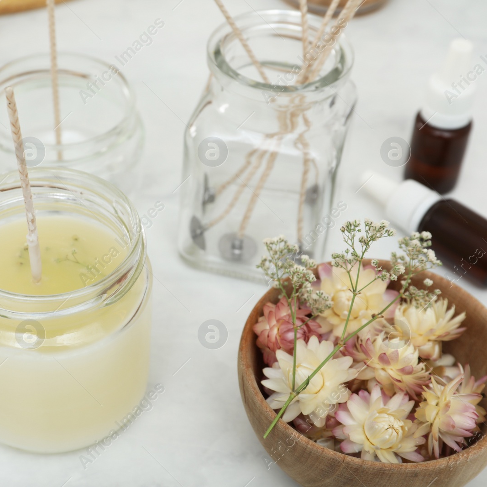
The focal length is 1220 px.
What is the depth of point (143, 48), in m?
0.630
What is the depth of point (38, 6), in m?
0.646
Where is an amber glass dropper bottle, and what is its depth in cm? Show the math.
Location: (444, 122)
Opposite edges: (429, 186), (463, 39)
Size in the image = √((463 − 429)² + (186 − 39)²) = 151 px
True size ≈ 6.7 cm
Depth = focal length × true size ÷ size in the image = 1220 × 6.7 ÷ 151 = 54.1 cm
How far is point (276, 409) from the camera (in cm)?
43.1
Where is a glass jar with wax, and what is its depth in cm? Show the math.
Location: (51, 321)
Opposite edges: (40, 168), (53, 450)
Size in the image = √((53 − 40)² + (450 − 168)²) = 282 px
True size ≈ 10.3 cm
Depth = focal length × true size ÷ size in the image = 1220 × 10.3 ÷ 282 = 44.6 cm
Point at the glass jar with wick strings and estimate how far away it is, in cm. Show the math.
Location: (264, 146)
Opposite edges: (233, 275), (296, 12)
Size in the image = √((296 − 233)² + (275 − 12)²) = 270 px
True size ≈ 11.4 cm
Depth = focal length × true size ÷ size in the image = 1220 × 11.4 ÷ 270 = 51.5 cm
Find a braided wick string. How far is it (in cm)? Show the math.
Location: (24, 187)
Opposite edges: (9, 86), (39, 282)
Size in the image = √((39 − 9)² + (282 − 86)²) = 198 px
True size ≈ 6.8 cm
Depth = focal length × true size ÷ size in the image = 1220 × 6.8 ÷ 198 = 41.9 cm
